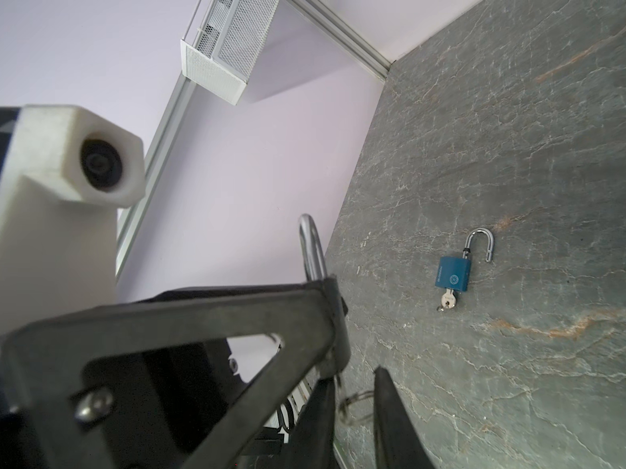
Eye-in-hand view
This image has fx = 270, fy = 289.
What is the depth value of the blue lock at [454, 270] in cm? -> 31.2 centimetres.
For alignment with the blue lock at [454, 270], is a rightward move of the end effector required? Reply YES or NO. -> YES
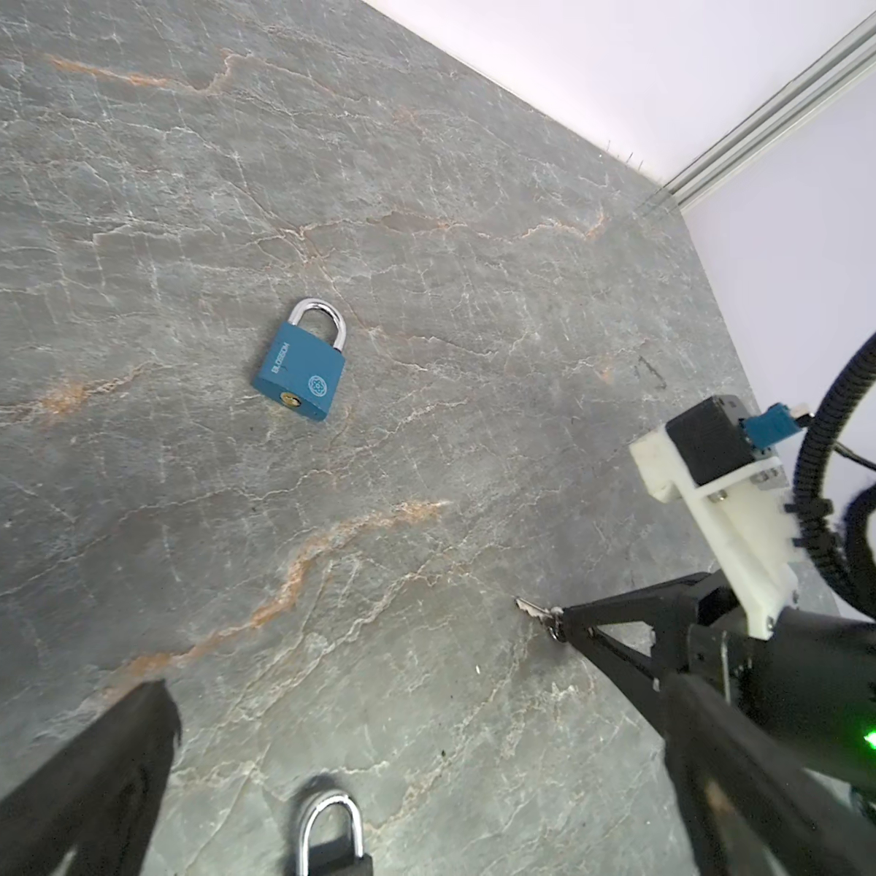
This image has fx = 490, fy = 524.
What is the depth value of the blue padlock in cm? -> 23.8 centimetres.
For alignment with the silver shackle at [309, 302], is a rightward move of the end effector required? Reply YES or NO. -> NO
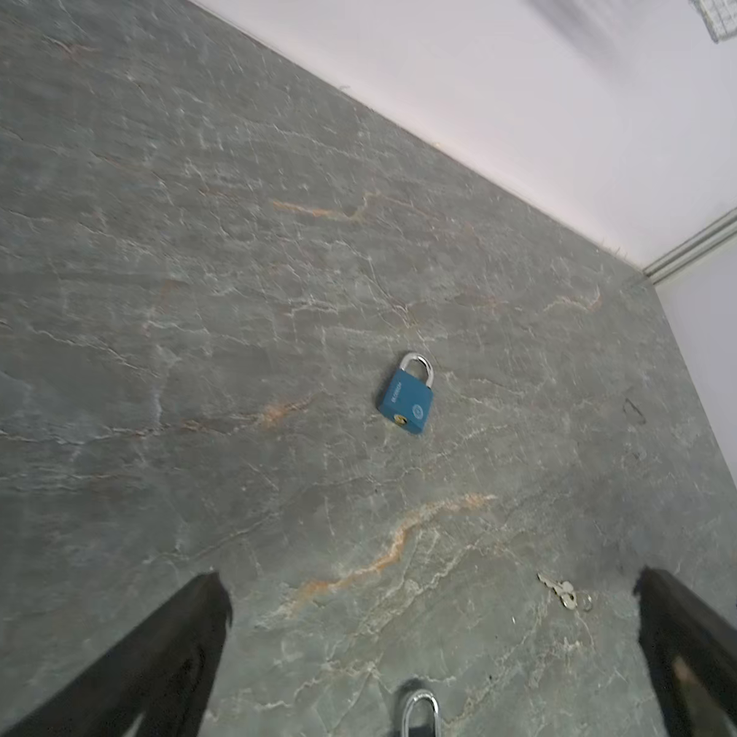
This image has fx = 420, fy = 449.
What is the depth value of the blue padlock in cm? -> 30.9 centimetres.
